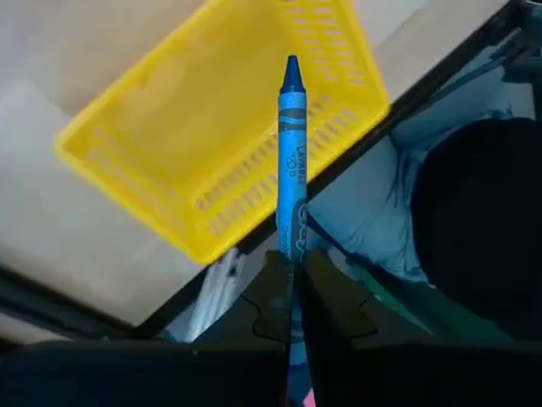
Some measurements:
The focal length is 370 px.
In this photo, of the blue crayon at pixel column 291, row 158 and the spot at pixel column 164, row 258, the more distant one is the spot at pixel column 164, row 258.
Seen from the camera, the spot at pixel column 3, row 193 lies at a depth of 0.215 meters.
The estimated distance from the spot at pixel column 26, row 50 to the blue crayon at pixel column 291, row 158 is 0.172 meters.
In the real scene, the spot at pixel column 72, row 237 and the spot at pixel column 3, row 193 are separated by 0.050 meters, point to point.
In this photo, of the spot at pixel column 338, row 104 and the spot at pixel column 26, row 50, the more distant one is the spot at pixel column 338, row 104.
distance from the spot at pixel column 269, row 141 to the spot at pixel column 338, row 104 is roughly 0.054 meters
